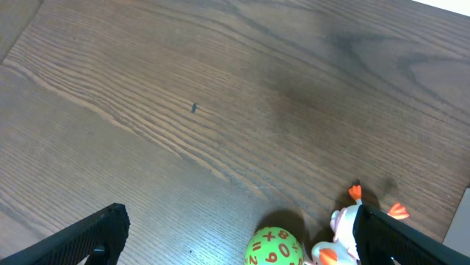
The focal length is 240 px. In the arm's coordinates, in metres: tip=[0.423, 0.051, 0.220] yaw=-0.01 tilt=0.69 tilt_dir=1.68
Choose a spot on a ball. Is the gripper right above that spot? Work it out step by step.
Ball: pixel (273, 247)
Where the gripper would land: (252, 197)
Gap right in the image: about 0.023 m
Gap up in the image: about -0.050 m
Image right, in the arm's axes = (cos(yaw), sin(yaw)) = (cos(-0.01), sin(-0.01)) = (1.000, -0.010)
Image up, in the arm's axes = (-sin(yaw), cos(yaw)) = (0.010, 1.000)
Move = gap right * image right + gap up * image up = 0.023 * (1.000, -0.010) + (-0.050) * (0.010, 1.000) = (0.022, -0.050) m
Goal = tip + move = (0.423, 0.051) + (0.022, -0.050) = (0.445, 0.001) m
Length of the move = sqrt(0.022^2 + (-0.050)^2) = 0.055 m
Lined up (within 0.02 m)? 0.055 >= 0.02, so no
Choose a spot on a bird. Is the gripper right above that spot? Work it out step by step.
Bird: pixel (341, 232)
Where the gripper would land: (252, 197)
Gap right in the image: about 0.100 m
Gap up in the image: about -0.035 m
Image right, in the arm's axes = (cos(yaw), sin(yaw)) = (cos(-0.01), sin(-0.01)) = (1.000, -0.010)
Image up, in the arm's axes = (-sin(yaw), cos(yaw)) = (0.010, 1.000)
Move = gap right * image right + gap up * image up = 0.100 * (1.000, -0.010) + (-0.035) * (0.010, 1.000) = (0.100, -0.036) m
Goal = tip + move = (0.423, 0.051) + (0.100, -0.036) = (0.523, 0.015) m
Length of the move = sqrt(0.100^2 + (-0.036)^2) = 0.106 m
Lined up (within 0.02 m)? 0.106 >= 0.02, so no
